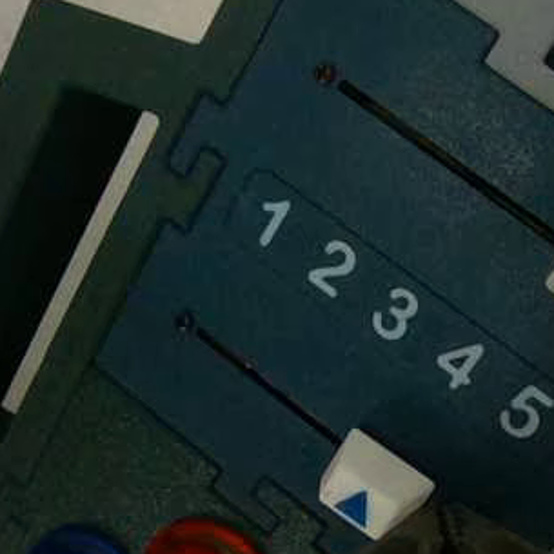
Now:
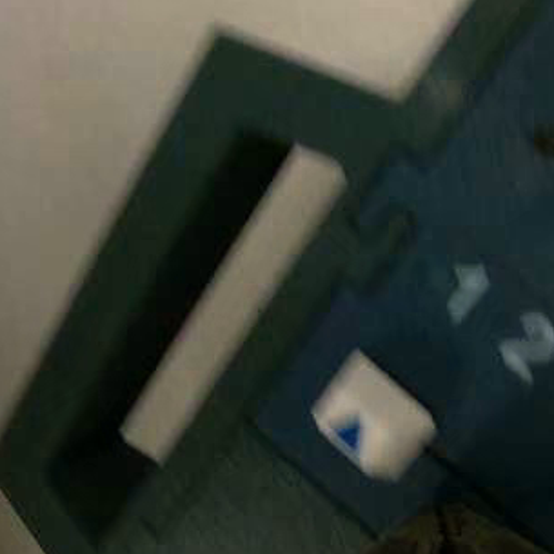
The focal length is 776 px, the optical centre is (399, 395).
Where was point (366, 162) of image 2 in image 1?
[175, 105]
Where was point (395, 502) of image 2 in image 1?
[232, 429]
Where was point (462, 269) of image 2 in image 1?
[269, 202]
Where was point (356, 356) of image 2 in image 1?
[184, 294]
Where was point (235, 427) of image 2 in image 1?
[82, 372]
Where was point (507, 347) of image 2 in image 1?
[316, 273]
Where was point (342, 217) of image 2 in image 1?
[158, 159]
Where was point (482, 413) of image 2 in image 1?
[298, 336]
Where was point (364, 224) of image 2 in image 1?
[178, 166]
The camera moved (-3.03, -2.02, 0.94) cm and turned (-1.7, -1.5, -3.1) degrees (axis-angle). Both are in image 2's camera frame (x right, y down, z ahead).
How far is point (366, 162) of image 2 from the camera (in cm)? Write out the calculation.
Match in image 1: (175, 105)
Lens distortion: small
With the camera's turn undone = (175, 105) rotated by (1.7, 1.5, 3.1) degrees = (211, 69)
Shift in x = 211 - 366 = -155 px
Pixels from centre = 211 - 399 = -188 px
Depth = (focal length × move right - pixels from centre × move ahead) / shift = (776 × (-3.03) - (-188) × 0.94) / (-155) = (-2351.28 - (-176.72)) / (-155) = -2174.56 / (-155) = 14.0 cm
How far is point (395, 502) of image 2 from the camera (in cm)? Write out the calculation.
Match in image 1: (232, 429)
Lens distortion: small
With the camera's turn undone = (232, 429) rotated by (1.7, 1.5, 3.1) degrees = (252, 397)
Shift in x = 252 - 395 = -143 px
Pixels from centre = 252 - 399 = -147 px
Depth = (focal length × move right - pixels from centre × move ahead) / shift = (776 × (-3.03) - (-147) × 0.94) / (-143) = (-2351.28 - (-138.18)) / (-143) = -2213.1 / (-143) = 15.5 cm
